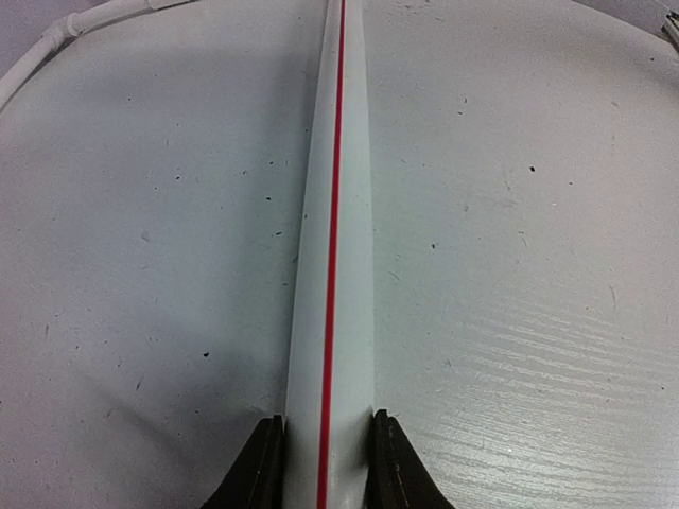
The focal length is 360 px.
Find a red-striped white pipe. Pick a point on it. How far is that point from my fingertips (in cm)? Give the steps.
Where the fingertips would meet: at (331, 430), depth ~ 9.4 cm
Red-striped white pipe: at (331, 381), depth ~ 9.6 cm
Ahead = object depth - fingertip depth = 9.6 - 9.4 = 0.2 cm
Right of the fingertips ~ 0.0 cm
Down from the fingertips ~ -1.5 cm
Straight-line distance = sqrt(ahead**2 + right**2 + down**2) = sqrt(0.2**2 + 0.0**2 + (-1.5)**2) = 1.5 cm
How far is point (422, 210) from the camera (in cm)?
13.7
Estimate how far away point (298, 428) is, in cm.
8.9
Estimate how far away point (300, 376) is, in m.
0.103
